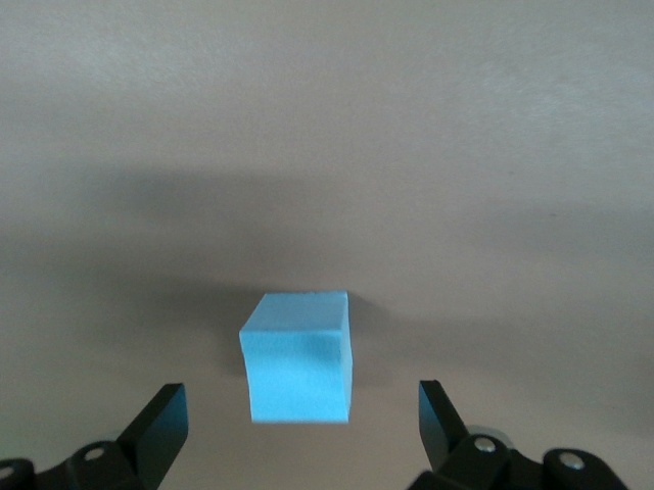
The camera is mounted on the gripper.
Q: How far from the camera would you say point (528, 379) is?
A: I'd estimate 276 millimeters.
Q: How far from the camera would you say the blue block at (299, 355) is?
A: I'd estimate 214 millimeters.
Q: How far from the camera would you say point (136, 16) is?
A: I'd estimate 242 millimeters.
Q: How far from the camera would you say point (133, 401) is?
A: I'd estimate 313 millimeters.
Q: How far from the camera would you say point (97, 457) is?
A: I'd estimate 101 millimeters.
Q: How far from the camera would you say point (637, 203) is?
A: I'd estimate 241 millimeters.
